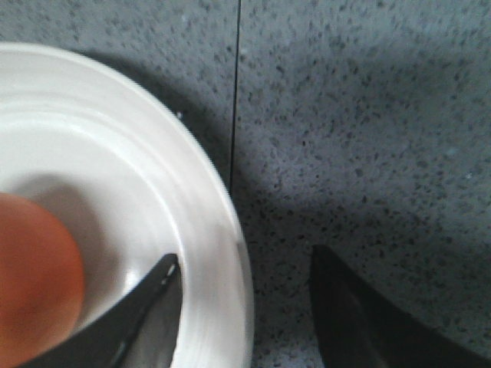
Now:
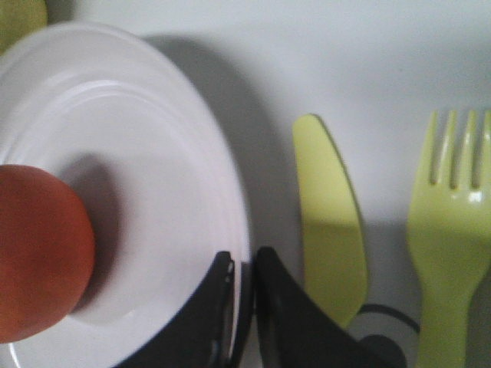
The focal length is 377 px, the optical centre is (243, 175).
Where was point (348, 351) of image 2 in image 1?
on the gripper
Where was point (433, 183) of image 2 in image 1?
out of view
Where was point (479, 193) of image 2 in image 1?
out of view
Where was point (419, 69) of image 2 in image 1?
out of view
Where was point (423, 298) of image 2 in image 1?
out of view
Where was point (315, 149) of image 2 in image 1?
out of view
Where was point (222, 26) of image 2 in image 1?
out of view
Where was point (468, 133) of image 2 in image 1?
out of view
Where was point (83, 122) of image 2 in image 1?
out of view
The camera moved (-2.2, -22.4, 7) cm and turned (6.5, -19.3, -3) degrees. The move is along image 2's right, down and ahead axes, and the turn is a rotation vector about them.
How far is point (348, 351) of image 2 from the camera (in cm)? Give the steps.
Same point in image 1: it moves with the camera, so can't triangulate
Depth by eye ≈ 6.4 cm
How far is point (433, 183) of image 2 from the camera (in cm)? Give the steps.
Same point in image 1: out of view, so can't triangulate
Depth by eye ≈ 12.6 cm
